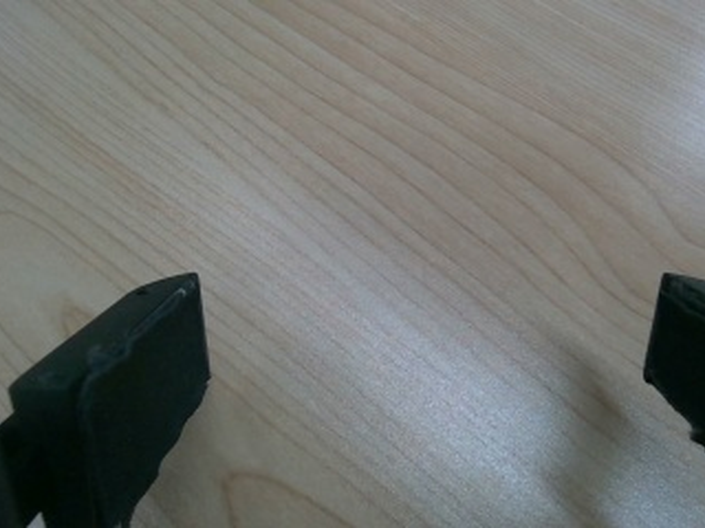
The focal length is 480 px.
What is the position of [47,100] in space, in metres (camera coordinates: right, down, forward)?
(-0.095, -0.051, 0.155)

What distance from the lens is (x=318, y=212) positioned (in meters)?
0.13

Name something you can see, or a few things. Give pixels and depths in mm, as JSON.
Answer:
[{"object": "wavy grain", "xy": [413, 273], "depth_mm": 121}]

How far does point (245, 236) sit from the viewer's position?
129 mm

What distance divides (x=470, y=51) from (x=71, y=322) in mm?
145

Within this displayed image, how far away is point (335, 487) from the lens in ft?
0.32

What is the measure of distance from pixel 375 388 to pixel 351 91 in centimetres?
9.5

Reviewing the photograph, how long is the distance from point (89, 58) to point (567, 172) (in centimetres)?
15.9

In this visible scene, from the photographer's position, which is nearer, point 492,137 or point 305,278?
point 305,278

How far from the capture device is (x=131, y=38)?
0.555 ft

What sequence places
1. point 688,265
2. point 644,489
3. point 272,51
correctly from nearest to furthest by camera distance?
point 644,489, point 688,265, point 272,51

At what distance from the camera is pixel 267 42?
166 millimetres

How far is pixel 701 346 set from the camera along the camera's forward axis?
0.07 m

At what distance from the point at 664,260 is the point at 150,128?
0.15m

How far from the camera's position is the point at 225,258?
0.12m

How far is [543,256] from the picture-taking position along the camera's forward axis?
123 millimetres

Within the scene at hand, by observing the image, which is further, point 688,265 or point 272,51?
point 272,51

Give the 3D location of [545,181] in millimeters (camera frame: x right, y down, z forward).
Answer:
(56, -24, 134)
